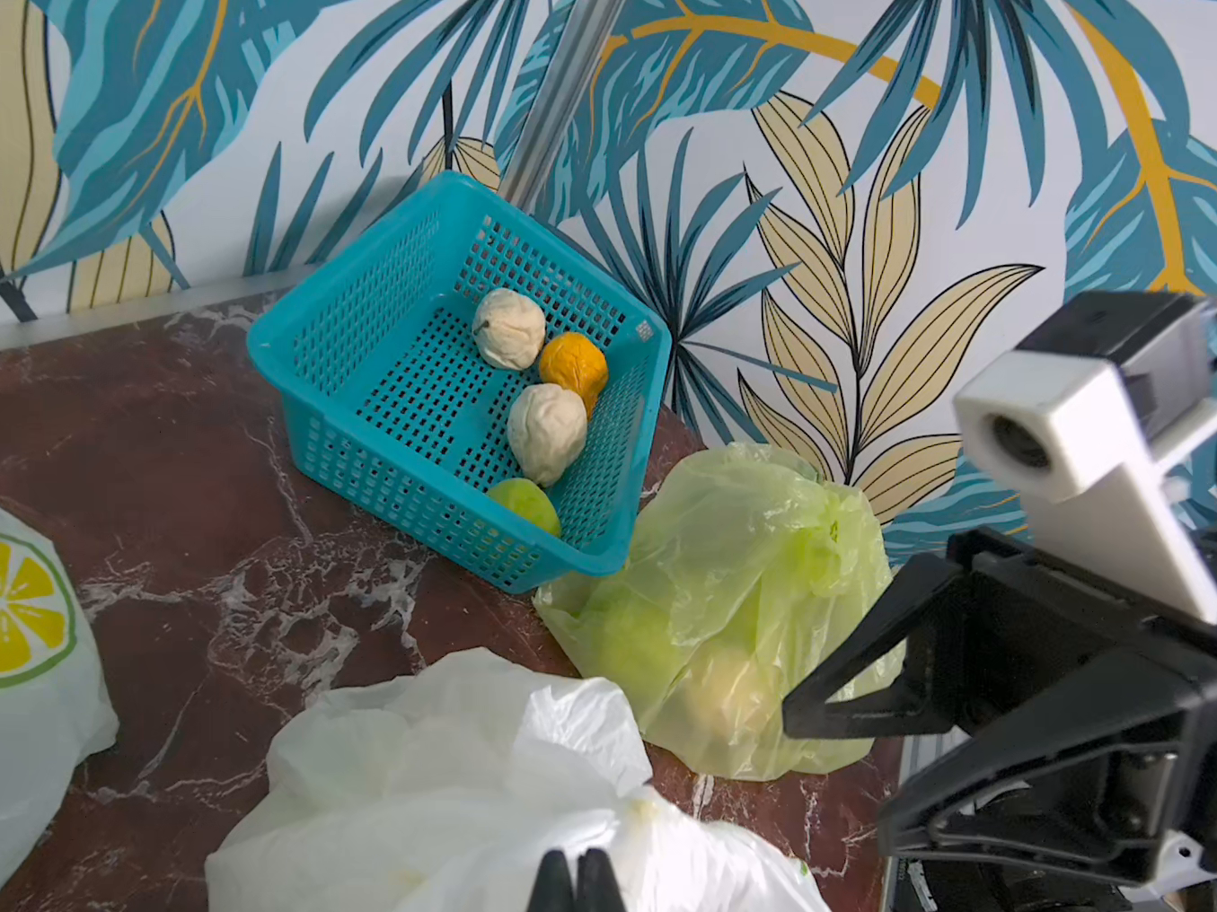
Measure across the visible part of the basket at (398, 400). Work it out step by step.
True span ≈ 26.3 cm
Edges: (312, 276), (639, 491)
Apparent span = √((639 − 312)² + (491 − 276)²) = 391 px
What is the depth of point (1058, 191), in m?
0.53
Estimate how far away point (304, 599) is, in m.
0.39
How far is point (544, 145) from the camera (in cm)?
72.8
